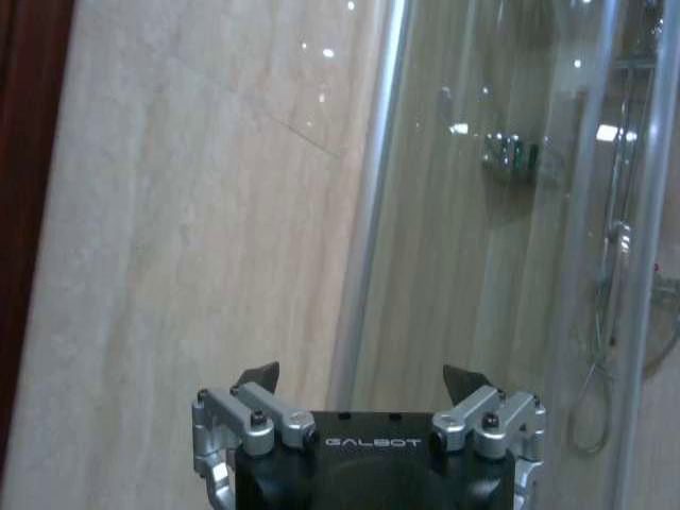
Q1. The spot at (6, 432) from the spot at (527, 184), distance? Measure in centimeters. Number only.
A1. 70.3

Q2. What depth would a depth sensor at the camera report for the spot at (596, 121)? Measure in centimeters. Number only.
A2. 50.8

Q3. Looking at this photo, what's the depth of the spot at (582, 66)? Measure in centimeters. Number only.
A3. 52.9

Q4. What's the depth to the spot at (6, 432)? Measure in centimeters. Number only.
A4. 33.5

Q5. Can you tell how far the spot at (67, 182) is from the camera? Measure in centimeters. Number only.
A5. 36.6

